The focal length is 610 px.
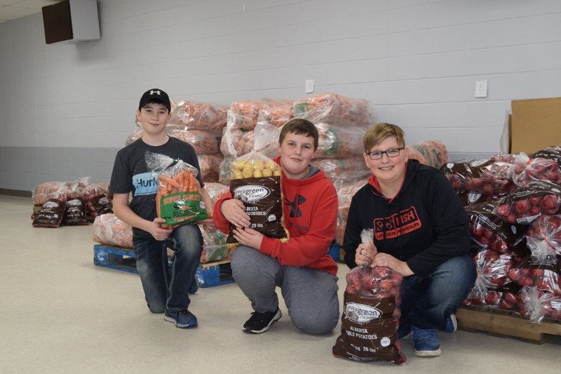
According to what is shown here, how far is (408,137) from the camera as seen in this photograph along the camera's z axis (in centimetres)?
542

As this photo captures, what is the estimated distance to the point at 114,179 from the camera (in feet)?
10.4

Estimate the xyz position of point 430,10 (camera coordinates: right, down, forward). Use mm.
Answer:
(1271, -1495, 5152)

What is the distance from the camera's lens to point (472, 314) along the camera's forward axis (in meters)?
2.86

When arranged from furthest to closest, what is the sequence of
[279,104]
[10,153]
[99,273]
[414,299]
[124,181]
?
[10,153] → [279,104] → [99,273] → [124,181] → [414,299]

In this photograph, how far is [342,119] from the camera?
498cm

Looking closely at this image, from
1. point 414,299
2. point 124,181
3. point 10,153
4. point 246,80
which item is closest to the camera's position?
point 414,299

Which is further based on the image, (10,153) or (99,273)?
(10,153)

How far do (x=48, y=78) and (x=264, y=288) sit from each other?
815 centimetres

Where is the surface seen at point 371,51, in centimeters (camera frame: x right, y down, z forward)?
(83, -124, 557)

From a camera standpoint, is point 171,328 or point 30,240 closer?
point 171,328

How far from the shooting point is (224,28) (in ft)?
22.4

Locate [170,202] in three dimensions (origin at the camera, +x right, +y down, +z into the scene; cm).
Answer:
(-53, 7, 291)

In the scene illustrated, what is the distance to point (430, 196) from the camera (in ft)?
8.35

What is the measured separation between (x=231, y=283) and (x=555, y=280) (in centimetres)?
209

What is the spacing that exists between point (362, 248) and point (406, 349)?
508 millimetres

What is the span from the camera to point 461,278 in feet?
8.32

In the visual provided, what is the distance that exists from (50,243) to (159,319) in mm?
2963

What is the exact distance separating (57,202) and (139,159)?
421 cm

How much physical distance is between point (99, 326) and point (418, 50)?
11.7 ft

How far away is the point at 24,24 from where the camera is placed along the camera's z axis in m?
10.1

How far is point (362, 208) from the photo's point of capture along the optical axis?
8.84 ft

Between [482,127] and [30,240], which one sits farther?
[30,240]
